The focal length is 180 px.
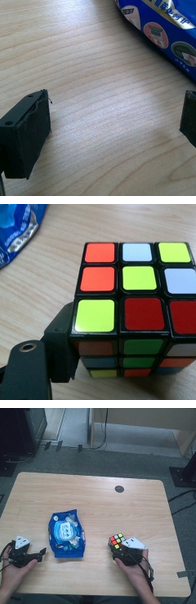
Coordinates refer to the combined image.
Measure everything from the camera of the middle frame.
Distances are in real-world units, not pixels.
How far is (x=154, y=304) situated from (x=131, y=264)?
2.2 cm

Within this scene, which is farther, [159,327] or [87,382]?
[87,382]

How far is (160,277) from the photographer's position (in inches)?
2.90

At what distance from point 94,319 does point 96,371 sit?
4.6 cm

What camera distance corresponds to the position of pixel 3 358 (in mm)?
124

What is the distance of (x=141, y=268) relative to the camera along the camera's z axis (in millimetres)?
76

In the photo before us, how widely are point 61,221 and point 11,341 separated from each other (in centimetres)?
14.6

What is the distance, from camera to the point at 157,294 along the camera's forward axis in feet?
0.226

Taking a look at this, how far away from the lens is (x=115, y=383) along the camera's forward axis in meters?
0.107

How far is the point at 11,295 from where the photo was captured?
0.154m

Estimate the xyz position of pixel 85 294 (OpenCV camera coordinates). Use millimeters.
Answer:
(-5, -3, 72)

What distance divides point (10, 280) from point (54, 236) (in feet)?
0.220

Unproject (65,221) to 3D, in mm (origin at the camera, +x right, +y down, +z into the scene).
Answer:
(-36, -93, 210)

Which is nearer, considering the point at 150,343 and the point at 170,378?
the point at 150,343

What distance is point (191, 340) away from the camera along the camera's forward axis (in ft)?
0.193

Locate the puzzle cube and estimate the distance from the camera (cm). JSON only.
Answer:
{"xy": [140, 286], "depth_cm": 7.1}

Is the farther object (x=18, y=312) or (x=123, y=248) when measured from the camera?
(x=18, y=312)

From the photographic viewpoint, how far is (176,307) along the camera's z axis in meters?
0.065
